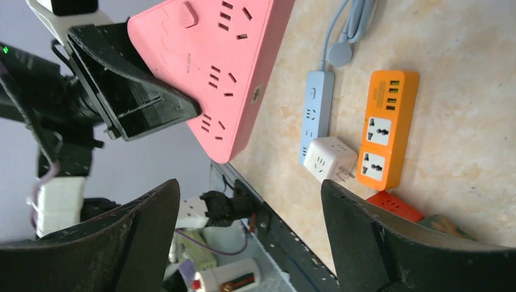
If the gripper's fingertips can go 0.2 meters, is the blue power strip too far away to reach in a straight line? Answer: Yes
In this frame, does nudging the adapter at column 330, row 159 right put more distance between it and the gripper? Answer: Yes
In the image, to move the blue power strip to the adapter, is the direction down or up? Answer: Down
